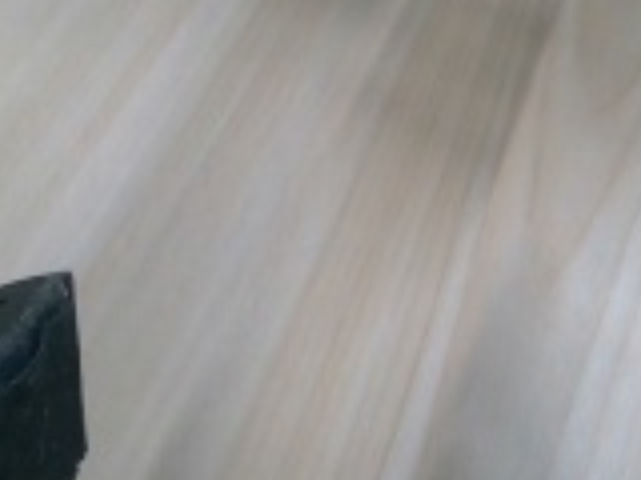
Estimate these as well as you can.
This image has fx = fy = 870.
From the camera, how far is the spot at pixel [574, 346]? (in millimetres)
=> 145 millimetres, roughly.
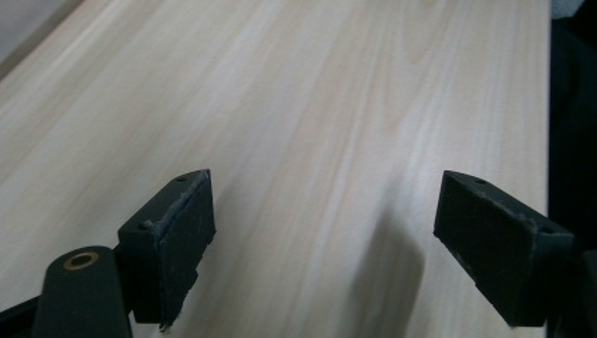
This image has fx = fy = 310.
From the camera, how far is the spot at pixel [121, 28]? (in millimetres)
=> 134 millimetres, roughly.
